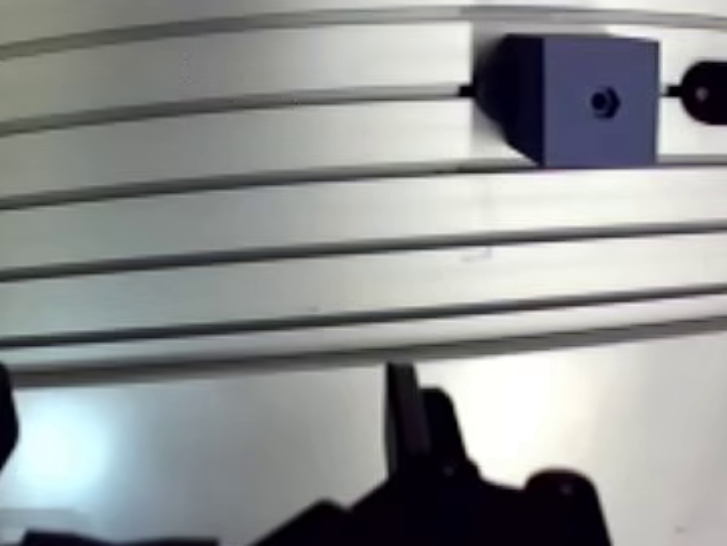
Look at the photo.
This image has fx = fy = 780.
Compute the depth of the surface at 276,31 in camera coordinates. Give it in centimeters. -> 45.7cm.
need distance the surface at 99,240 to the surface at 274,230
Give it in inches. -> I'd say 4.6in.
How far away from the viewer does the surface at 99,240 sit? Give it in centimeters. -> Somewhere near 48.5cm.
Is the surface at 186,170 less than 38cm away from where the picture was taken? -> Nope
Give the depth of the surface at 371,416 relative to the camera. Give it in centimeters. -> Approximately 53.4cm.
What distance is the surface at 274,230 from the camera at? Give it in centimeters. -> I'd say 49.7cm.
